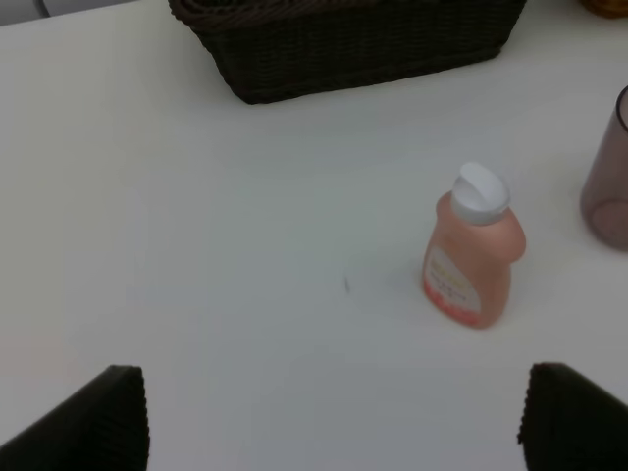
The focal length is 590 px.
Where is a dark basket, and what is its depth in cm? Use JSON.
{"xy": [278, 49], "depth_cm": 44.3}
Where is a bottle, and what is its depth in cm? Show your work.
Pixel: (478, 237)
Edge pixels: (434, 231), (516, 260)
Size in the image = √((516 − 434)² + (260 − 231)²) = 87 px
Physical size ≈ 4.7 cm
Distance from the camera = focal length × physical size / size in the image = 590 × 4.7 / 87 = 31.9 cm
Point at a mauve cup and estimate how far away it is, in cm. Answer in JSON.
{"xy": [604, 193], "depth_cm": 37.0}
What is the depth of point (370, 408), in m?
0.345
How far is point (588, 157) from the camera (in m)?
0.449
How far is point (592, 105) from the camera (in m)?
0.482
